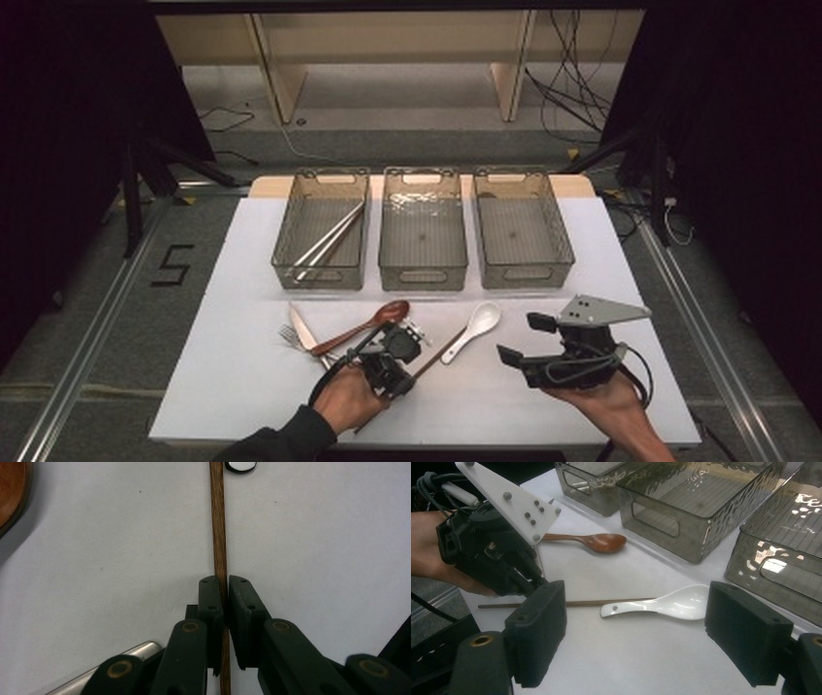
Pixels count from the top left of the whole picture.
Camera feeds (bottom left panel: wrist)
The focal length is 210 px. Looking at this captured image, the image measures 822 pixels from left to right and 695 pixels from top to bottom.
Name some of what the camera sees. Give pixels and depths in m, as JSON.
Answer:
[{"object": "wooden chopstick", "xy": [218, 535], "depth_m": 0.109}]

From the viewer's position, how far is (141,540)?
108mm

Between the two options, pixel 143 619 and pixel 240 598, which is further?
pixel 143 619

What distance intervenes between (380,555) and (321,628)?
0.176 feet

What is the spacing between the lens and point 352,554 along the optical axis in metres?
0.12

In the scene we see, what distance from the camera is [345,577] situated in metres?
0.12

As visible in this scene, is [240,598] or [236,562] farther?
[236,562]

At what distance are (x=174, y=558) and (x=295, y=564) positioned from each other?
0.07m

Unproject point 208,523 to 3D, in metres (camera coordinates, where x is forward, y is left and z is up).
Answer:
(0.111, -0.002, 0.029)

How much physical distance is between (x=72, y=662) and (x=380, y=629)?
0.546 feet

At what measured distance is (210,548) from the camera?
0.363 ft

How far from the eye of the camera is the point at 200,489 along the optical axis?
0.11 m

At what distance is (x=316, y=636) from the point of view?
0.11m

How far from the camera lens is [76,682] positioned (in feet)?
0.34

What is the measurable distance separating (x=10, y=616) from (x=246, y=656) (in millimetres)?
115

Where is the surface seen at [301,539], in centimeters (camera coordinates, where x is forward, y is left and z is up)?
(11.4, -5.3, 2.1)

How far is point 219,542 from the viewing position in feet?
0.36

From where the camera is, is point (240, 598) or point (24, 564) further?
point (24, 564)
